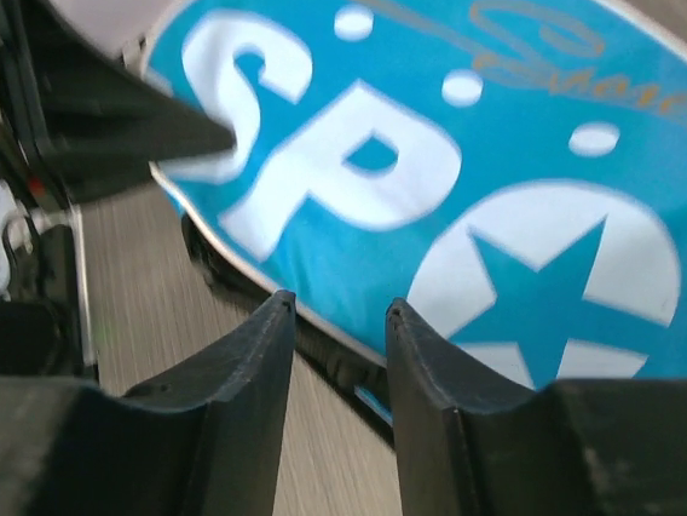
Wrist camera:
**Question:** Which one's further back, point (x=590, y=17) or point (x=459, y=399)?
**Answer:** Point (x=590, y=17).

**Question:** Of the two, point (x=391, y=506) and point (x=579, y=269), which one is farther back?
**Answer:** Point (x=391, y=506).

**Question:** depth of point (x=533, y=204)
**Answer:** About 19.2 cm.

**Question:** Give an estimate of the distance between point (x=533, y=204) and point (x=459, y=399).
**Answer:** About 14.3 cm.

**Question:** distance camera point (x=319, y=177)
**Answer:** About 21.2 cm.

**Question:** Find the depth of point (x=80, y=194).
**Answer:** About 21.8 cm.

